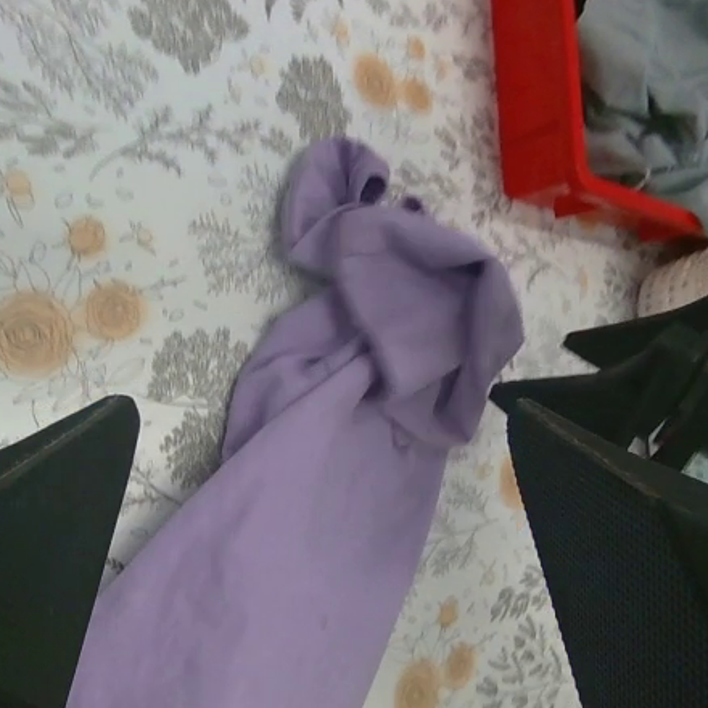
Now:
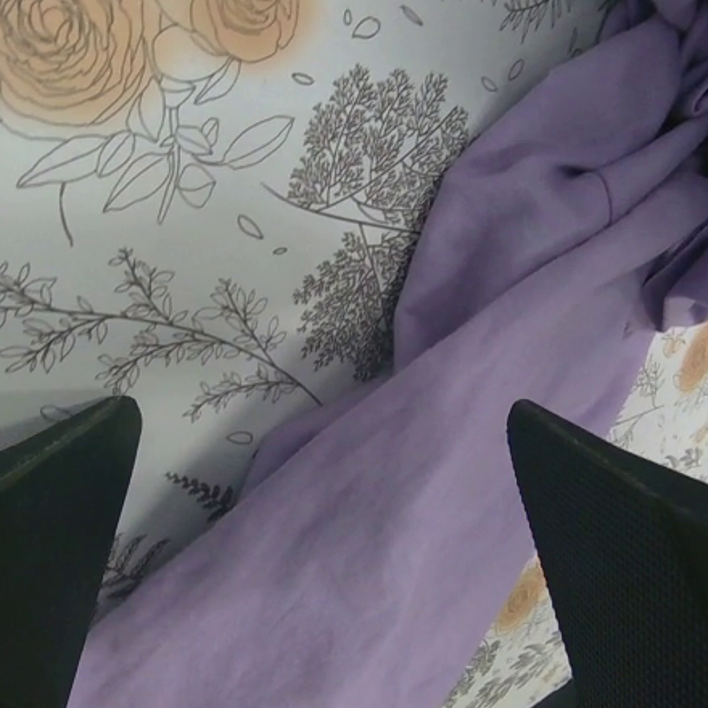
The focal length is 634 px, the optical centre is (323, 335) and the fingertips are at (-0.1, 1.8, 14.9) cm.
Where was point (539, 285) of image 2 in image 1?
[290, 413]
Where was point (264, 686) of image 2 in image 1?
[160, 677]
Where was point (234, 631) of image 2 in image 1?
[138, 646]
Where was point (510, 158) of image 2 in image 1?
[269, 360]
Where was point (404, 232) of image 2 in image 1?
[222, 409]
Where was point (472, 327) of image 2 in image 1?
[254, 440]
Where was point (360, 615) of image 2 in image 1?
[219, 626]
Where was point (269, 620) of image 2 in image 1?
[160, 634]
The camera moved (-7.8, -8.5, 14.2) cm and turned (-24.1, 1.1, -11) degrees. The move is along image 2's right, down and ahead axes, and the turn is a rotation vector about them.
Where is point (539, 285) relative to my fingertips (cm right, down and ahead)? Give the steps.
Match in image 1: (290, 413)
Lens distortion: small
Corrected for the turn = (290, 413) rotated by (24.1, -1.1, 11) degrees = (288, 132)
Parallax in x = 288 − 539 = -251 px
Pixels from centre = 288 − 323 = -35 px
Depth = (focal length × move right − pixels from centre × move ahead) ÷ parallax = (634 × (-7.8) − (-35) × 14.2) ÷ (-251) = (-4945.2 − (-497)) ÷ (-251) = -4448.2 ÷ (-251) = 17.7 cm
Right of the camera = (x − centre x) × depth ÷ focal length = (539 − 323) × 17.7 ÷ 634 = 6.0 cm
Down from the camera = (y − centre y) × depth ÷ focal length = (285 − 335) × 17.7 ÷ 634 = -1.4 cm
From the fingertips = (right, down, depth) − fingertips = (6.0, -1.4, 17.7) − (-0.1, 1.8, 14.9) = (6.1, -3.2, 2.8) cm
Between the fingers? no
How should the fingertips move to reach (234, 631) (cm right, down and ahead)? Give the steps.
Match in image 1: (138, 646)
Lens distortion: small
Corrected for the turn = (138, 646) rotated by (24.1, -1.1, 11) degrees = (115, 323)
Parallax in y = 323 − 631 = -308 px
Pixels from centre = 323 − 335 = -12 px
Depth = (focal length × move down − pixels from centre × move ahead) ÷ parallax = (634 × (-8.5) − (-12) × 14.2) ÷ (-308) = (-5389 − (-170.4)) ÷ (-308) = -5218.6 ÷ (-308) = 16.9 cm
Right of the camera = (x − centre x) × depth ÷ focal length = (234 − 323) × 16.9 ÷ 634 = -2.4 cm
Down from the camera = (y − centre y) × depth ÷ focal length = (631 − 335) × 16.9 ÷ 634 = 7.9 cm
From the fingertips = (right, down, depth) − fingertips = (-2.4, 7.9, 16.9) − (-0.1, 1.8, 14.9) = (-2.3, 6.1, 2.0) cm
Between the fingers? no
